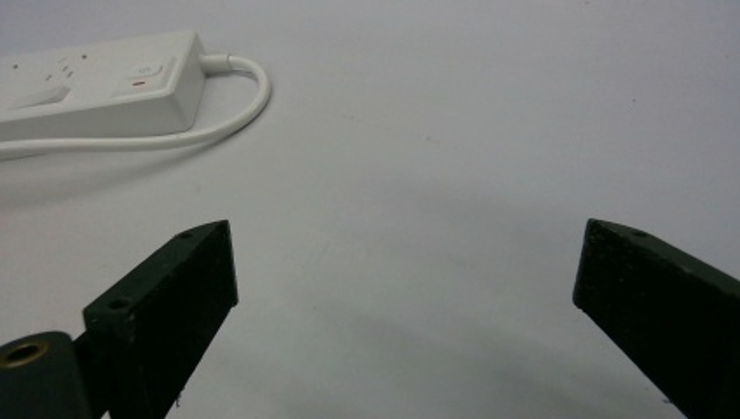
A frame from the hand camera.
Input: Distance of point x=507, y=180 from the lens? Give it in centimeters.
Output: 16.6 centimeters
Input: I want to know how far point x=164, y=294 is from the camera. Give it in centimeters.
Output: 6.5 centimeters
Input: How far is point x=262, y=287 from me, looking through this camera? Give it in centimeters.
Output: 14.2 centimeters
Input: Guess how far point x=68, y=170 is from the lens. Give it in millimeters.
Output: 203 millimeters
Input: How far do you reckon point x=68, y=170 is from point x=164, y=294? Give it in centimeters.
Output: 19.0 centimeters
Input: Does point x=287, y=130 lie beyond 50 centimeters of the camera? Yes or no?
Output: No
